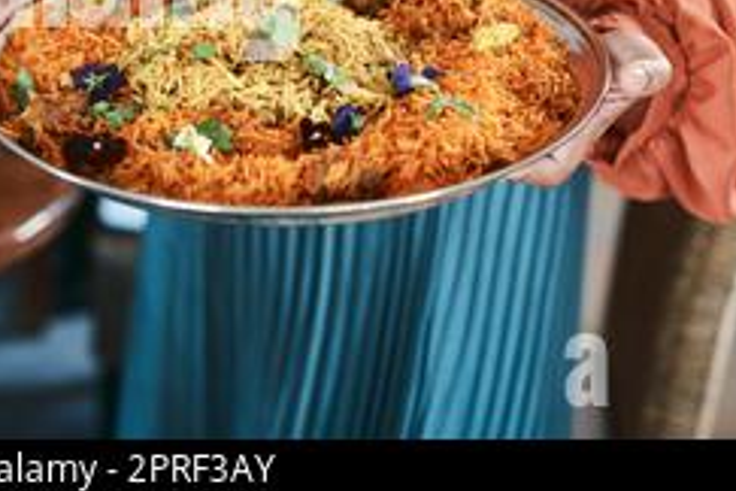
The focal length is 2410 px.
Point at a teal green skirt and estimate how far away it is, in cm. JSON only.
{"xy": [361, 322], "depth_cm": 162.4}
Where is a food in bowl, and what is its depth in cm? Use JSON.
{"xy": [283, 80], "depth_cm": 139.1}
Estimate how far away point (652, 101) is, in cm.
140.8
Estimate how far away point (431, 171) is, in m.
1.316
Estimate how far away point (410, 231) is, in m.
1.585
